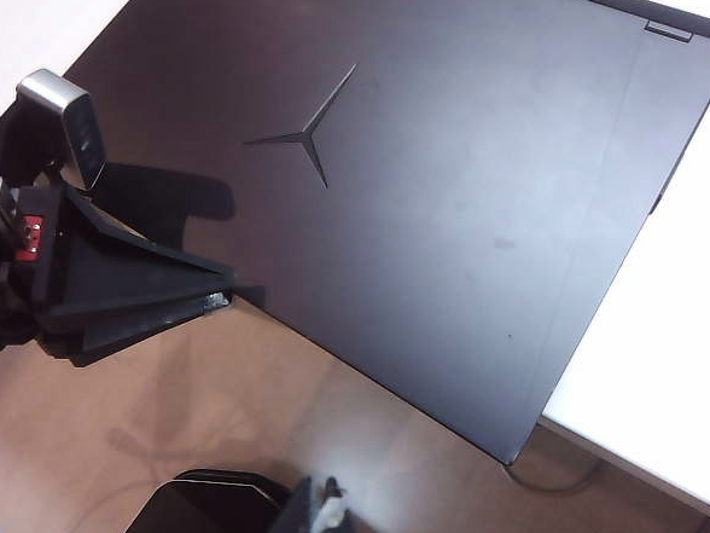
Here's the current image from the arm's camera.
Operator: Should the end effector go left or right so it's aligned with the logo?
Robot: Left
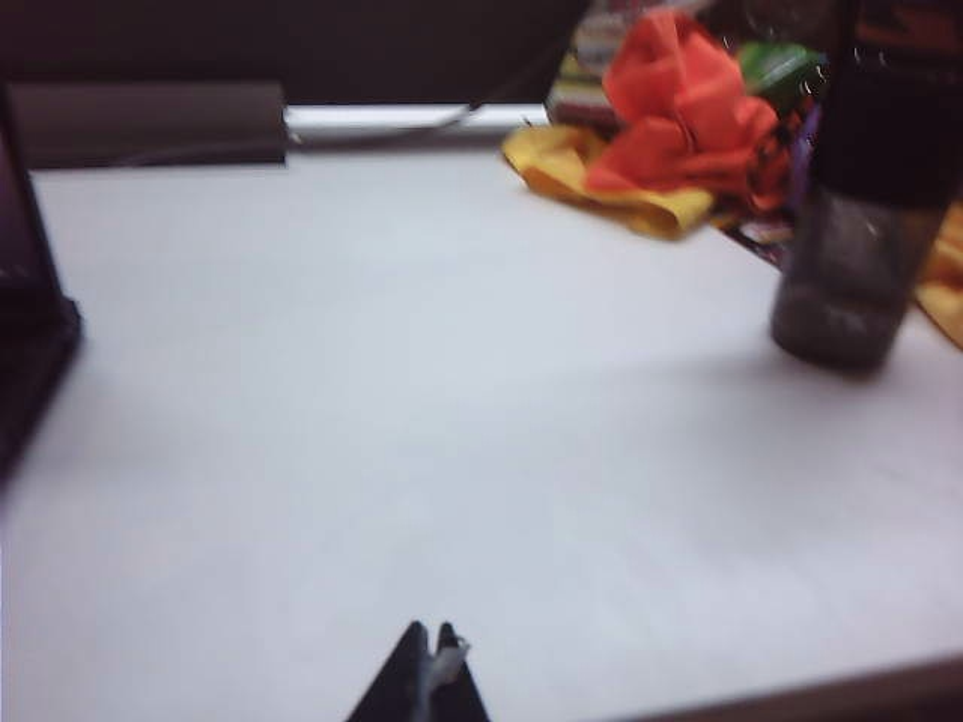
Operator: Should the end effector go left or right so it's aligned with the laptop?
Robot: Left
